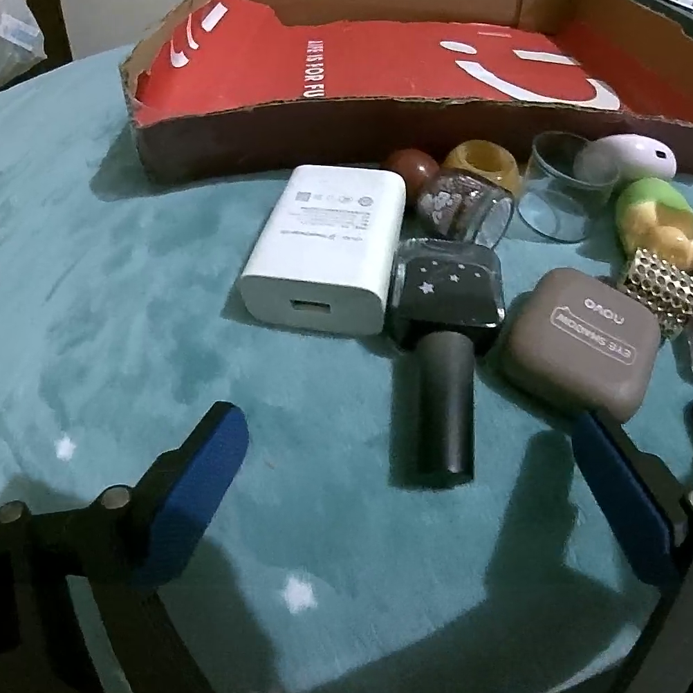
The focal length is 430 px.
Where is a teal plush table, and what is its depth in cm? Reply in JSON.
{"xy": [66, 299], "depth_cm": 13.2}
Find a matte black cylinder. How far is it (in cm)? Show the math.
Location: (436, 395)
Edges: (418, 409), (473, 407)
Apparent size = √((473 − 418)² + (409 − 407)²) = 55 px
Real size ≈ 1.4 cm
Depth = focal length × real size / apparent size = 430 × 1.4 / 55 = 10.9 cm
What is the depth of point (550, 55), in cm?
33.7
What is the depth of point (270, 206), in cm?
17.1
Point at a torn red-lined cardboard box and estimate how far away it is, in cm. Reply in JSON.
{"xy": [550, 126], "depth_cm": 17.8}
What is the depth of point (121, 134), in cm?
21.0
